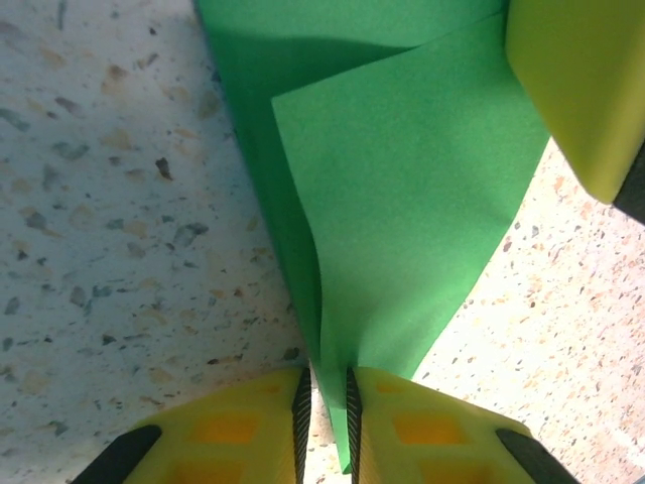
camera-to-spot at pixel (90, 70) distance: 2 inches
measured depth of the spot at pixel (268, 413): 3 inches
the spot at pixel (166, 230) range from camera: 3 inches
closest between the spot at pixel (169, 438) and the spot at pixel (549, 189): the spot at pixel (169, 438)
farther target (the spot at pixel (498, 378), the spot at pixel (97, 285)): the spot at pixel (498, 378)
